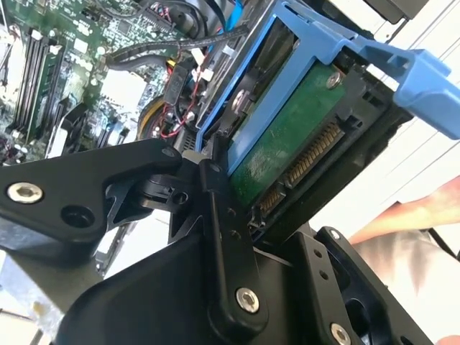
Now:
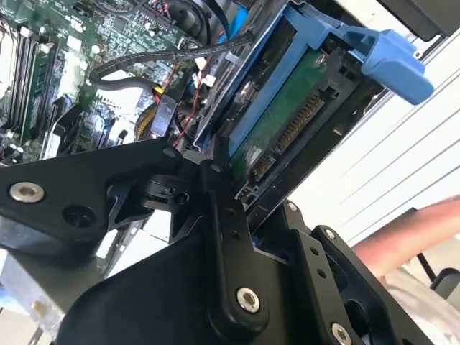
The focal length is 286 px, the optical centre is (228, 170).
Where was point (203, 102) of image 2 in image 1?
[202, 94]
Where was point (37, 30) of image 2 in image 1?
[46, 34]
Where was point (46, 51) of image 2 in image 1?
[55, 52]
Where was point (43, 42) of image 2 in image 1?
[52, 44]
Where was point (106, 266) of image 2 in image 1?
[108, 261]
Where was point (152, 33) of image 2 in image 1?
[154, 35]
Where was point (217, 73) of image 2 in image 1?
[215, 67]
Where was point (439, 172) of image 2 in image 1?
[422, 163]
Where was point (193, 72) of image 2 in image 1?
[193, 67]
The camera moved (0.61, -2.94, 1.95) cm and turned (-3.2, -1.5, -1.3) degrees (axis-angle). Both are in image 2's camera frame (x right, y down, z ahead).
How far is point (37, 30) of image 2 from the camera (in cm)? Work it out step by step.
Same point in image 1: (46, 34)
Lens distortion: small
Without the rotation = (46, 34) rotated by (3.2, 1.5, 1.3) degrees = (55, 12)
Shift in x = 55 - 37 = 18 px
Pixels from centre = 55 - 228 = -173 px
Depth = (focal length * move right - pixels from centre * move ahead) / shift = (286 * 0.61 - (-173) * 1.95) / 18 = (174.46 - (-337.35)) / 18 = 511.81 / 18 = 28.4 cm
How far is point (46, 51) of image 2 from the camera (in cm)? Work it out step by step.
Same point in image 1: (55, 52)
Lens distortion: small
Without the rotation = (55, 52) rotated by (3.2, 1.5, 1.3) degrees = (64, 31)
Shift in y = 31 - 51 = -20 px
Pixels from centre = 31 - 170 = -139 px
Depth = (focal length * move down - pixels from centre * move ahead) / shift = (286 * (-2.94) - (-139) * 1.95) / (-20) = (-840.84 - (-271.05)) / (-20) = -569.79 / (-20) = 28.5 cm
